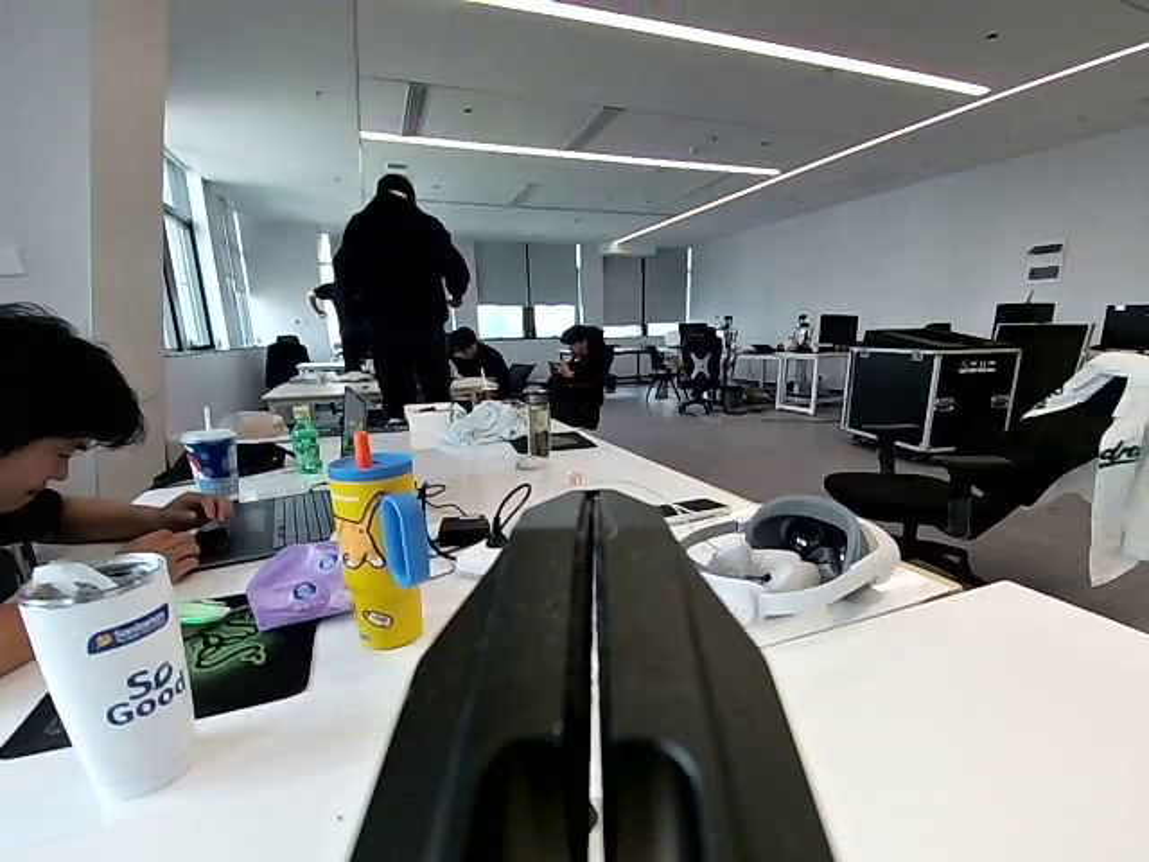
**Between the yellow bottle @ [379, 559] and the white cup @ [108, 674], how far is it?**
231 millimeters

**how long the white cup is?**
172 millimeters

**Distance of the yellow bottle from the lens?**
570 millimeters

